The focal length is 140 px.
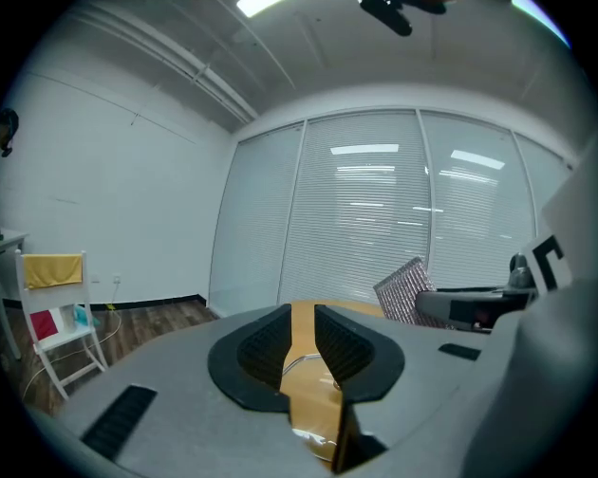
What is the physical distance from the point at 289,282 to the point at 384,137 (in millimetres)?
1391

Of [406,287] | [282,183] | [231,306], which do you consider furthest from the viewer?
[231,306]

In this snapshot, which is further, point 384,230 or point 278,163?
point 278,163

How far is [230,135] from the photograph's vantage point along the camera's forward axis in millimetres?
1761

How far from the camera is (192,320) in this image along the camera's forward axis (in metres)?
1.25

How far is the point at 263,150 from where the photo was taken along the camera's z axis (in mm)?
1459

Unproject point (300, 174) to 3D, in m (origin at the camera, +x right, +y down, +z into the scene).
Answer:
(0.011, -0.573, 1.191)

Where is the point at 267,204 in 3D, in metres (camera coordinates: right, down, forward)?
(-0.304, -0.331, 1.328)

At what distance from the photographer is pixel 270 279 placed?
1224 mm

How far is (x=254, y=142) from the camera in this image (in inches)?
61.40

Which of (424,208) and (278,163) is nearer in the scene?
(424,208)

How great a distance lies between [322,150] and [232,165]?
1.28 m

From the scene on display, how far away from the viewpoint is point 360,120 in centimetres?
97.7

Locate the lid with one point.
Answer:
[316,439]

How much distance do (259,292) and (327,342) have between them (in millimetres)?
1308

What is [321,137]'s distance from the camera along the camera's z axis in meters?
1.13

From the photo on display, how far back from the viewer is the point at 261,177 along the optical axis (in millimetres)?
1409

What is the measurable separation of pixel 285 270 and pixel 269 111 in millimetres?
2007
